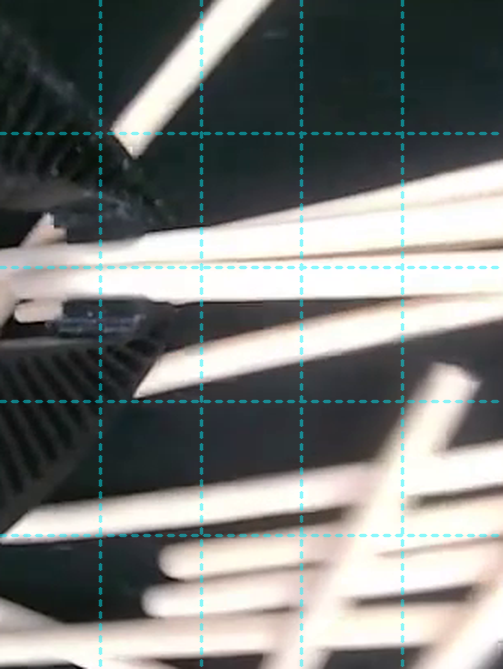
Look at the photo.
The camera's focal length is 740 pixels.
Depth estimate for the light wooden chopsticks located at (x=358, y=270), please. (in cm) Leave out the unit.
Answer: 10.8
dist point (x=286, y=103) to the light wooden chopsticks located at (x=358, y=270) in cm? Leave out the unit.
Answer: 2.8
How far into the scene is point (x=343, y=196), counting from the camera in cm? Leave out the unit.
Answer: 11.2
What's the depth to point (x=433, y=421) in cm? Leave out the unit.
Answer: 11.0
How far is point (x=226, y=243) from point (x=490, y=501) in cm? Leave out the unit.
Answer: 5.5
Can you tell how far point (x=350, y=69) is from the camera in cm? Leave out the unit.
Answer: 10.7
